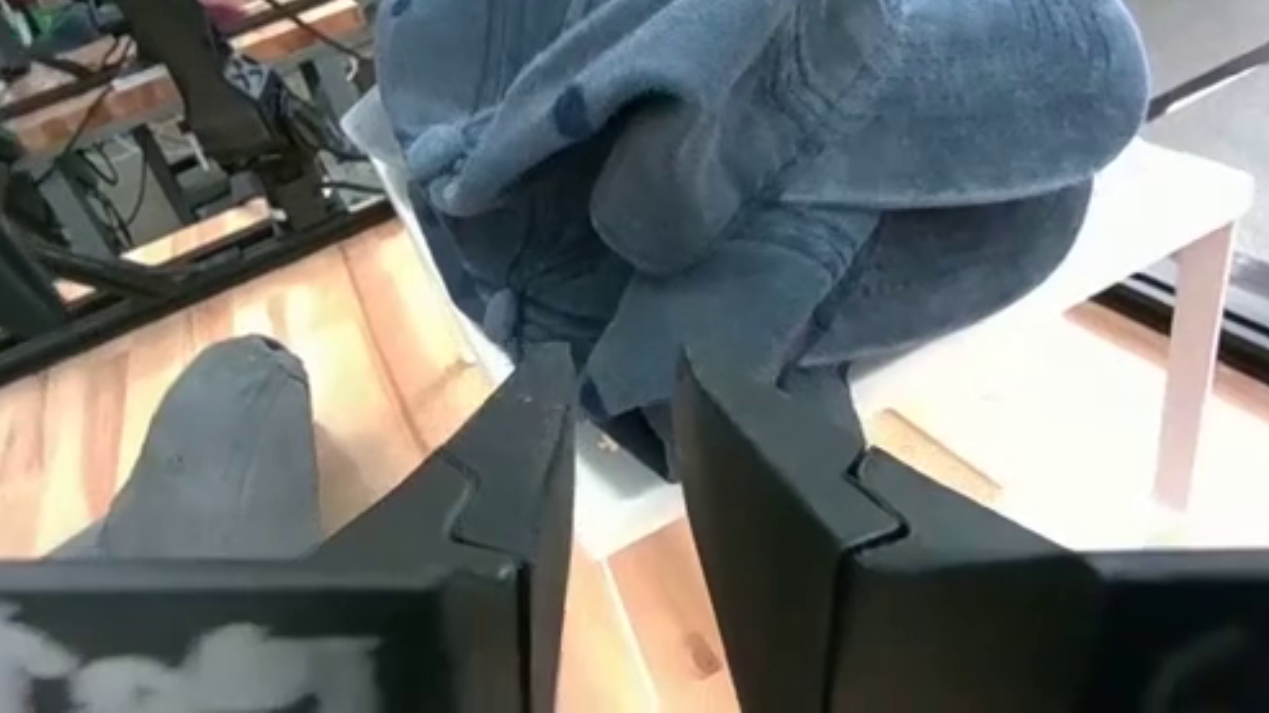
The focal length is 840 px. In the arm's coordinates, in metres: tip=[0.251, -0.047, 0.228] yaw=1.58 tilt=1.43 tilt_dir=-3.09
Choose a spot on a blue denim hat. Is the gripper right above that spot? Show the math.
Blue denim hat: at (773, 124)
Spot straight below the gripper: below the image
Offset right in the image ≈ 0.034 m
Offset up in the image ≈ 0.074 m
Image right, in the arm's axes = (cos(yaw), sin(yaw)) = (cos(1.58), sin(1.58)) = (-0.009, 1.000)
Image up, in the arm's axes = (-sin(yaw), cos(yaw)) = (-1.000, -0.009)
Move = offset right × image right + offset up × image up = 0.034 × (-0.009, 1.000) + 0.074 × (-1.000, -0.009) = (-0.074, 0.033) m
Target = tip + move = (0.251, -0.047) + (-0.074, 0.033) = (0.177, -0.014) m
Length of the move = √((-0.074)² + 0.033²) = 0.081 m
Lined up (within 0.02 m)? 0.081 ≥ 0.02, so no
